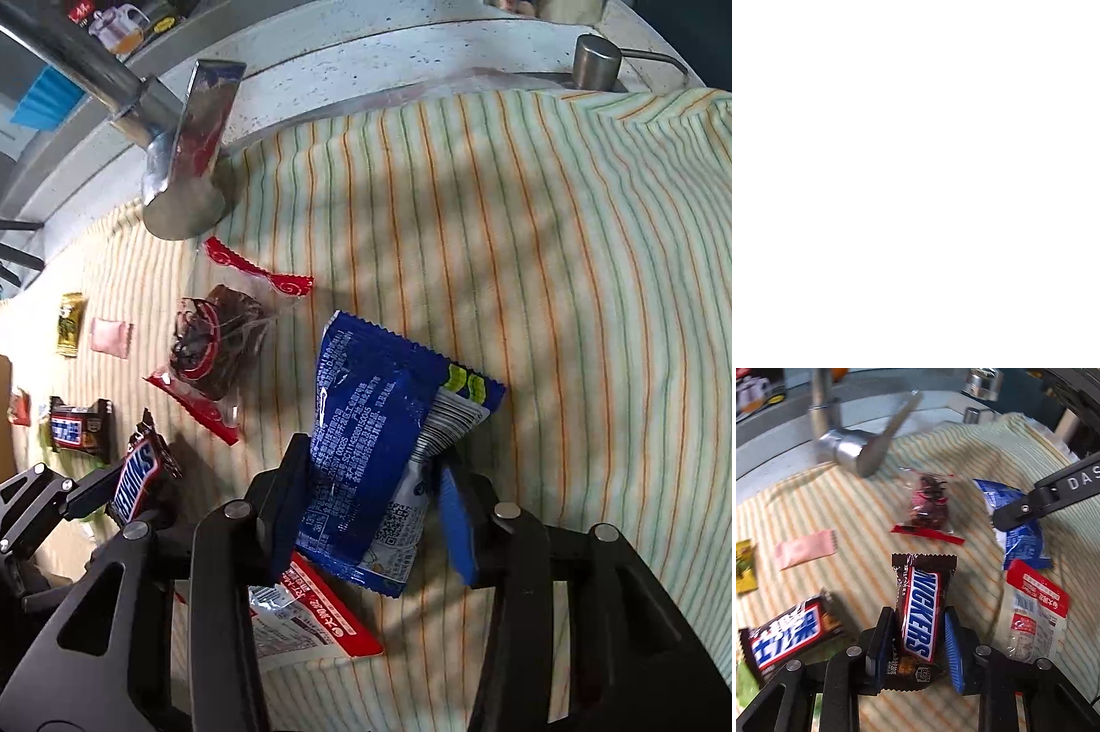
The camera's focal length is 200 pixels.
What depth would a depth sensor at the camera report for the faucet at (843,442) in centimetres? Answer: 16.0 centimeters
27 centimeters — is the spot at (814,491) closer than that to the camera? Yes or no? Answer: yes
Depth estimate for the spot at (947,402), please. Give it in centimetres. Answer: 39.4 centimeters
